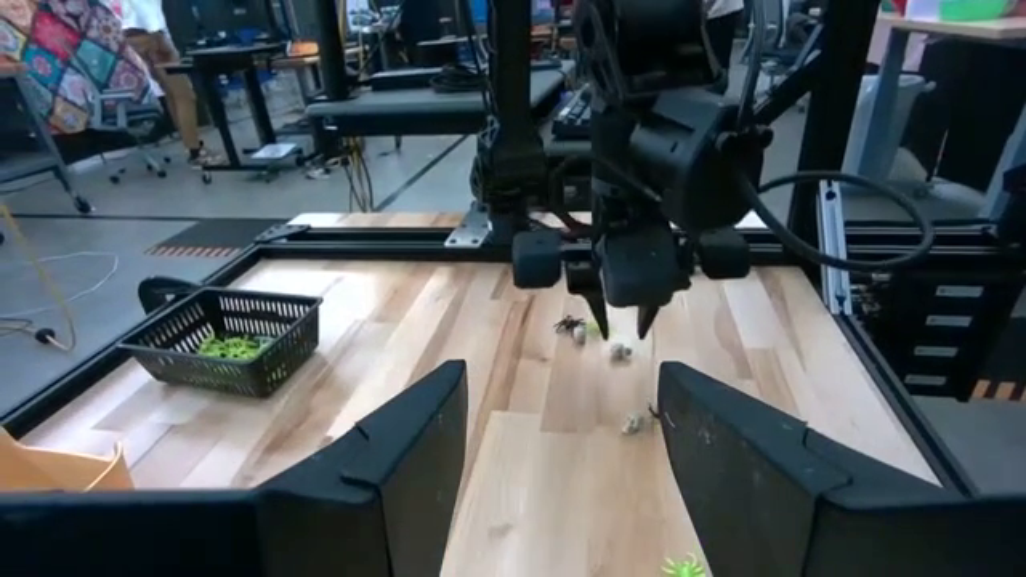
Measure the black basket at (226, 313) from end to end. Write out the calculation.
Physical size ≈ 16.7 cm
Endpoints: (131, 332), (313, 350)
Apparent size = √((313 - 131)² + (350 - 332)²) = 183 px
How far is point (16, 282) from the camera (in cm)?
273.7
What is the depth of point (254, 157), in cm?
415.9
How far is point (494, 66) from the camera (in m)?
0.55
